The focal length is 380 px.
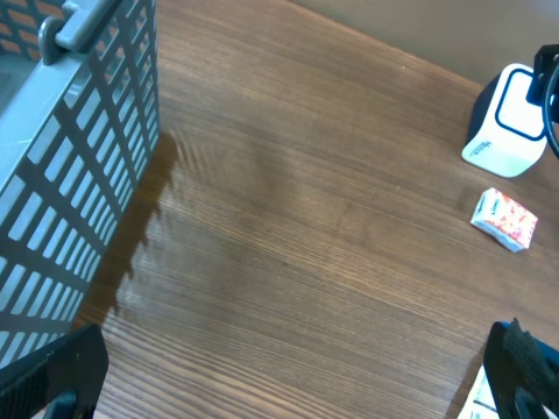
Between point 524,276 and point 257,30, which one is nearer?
point 524,276

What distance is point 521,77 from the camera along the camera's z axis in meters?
0.47

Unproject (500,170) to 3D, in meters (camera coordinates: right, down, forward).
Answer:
(0.309, -0.055, 0.511)

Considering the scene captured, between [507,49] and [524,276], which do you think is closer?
[524,276]

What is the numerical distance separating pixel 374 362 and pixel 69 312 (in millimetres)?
306

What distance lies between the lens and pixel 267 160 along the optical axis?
18.76 inches

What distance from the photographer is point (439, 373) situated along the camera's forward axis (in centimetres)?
41.5

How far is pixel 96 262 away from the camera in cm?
35.6

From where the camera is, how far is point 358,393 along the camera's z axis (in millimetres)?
396

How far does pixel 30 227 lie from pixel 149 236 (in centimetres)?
20.9

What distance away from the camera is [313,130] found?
1.644 ft

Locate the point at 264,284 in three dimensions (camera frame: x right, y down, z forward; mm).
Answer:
(-16, 84, 422)

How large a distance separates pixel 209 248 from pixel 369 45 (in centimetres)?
39.1

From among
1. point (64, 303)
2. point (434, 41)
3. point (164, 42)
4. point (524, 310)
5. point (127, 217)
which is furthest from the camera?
point (434, 41)

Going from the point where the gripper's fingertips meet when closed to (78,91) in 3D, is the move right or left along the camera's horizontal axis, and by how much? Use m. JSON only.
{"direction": "left", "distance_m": 0.115}

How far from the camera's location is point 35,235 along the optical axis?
8.77 inches

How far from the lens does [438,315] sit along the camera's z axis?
438 millimetres

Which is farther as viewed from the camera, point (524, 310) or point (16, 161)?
point (524, 310)

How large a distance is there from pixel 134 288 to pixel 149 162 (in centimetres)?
13.6

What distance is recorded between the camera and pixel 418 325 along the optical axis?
1.412 feet

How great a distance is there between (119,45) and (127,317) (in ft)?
0.87

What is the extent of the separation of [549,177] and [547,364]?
584 millimetres

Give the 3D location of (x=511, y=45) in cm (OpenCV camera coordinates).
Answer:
(33.1, -23.3, 51.7)

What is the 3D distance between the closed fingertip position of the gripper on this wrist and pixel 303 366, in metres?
0.33

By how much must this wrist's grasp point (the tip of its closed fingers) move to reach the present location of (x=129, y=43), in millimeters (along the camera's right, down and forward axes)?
(-105, -146, 164)

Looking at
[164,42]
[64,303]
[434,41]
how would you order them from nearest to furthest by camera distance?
1. [64,303]
2. [164,42]
3. [434,41]

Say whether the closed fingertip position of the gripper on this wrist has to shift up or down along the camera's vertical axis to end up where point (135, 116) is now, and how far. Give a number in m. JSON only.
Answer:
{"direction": "up", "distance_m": 0.112}
